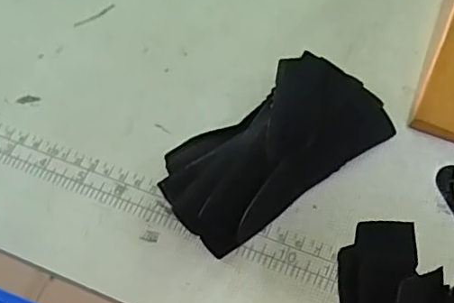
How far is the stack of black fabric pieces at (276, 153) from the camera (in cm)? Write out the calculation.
Edges: (176, 218), (362, 83)
Real size ≈ 12.6 cm
Size in pixels = √((362 − 176)² + (218 − 83)²) = 230 px
Focal length ≈ 520 px
Depth = focal length × real size / size in pixels = 520 × 12.6 / 230 = 28.5 cm
